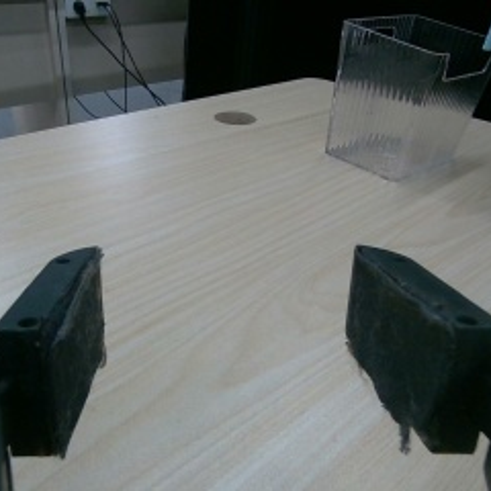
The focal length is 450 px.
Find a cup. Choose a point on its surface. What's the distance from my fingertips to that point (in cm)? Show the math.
Where the fingertips would meet: at (229, 274), depth ≈ 11.4 cm
Cup: at (416, 66), depth ≈ 32.9 cm
Ahead = object depth - fingertip depth = 32.9 - 11.4 = 21.5 cm
Right of the fingertips ≈ 15.8 cm
Down from the fingertips ≈ -14.1 cm
Straight-line distance = √(ahead² + right² + down²) = √(21.5² + 15.8² + (-14.1)²) = 30.2 cm
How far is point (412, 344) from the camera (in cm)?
7.8
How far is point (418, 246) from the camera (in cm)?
29.8
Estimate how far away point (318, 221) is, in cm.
32.1
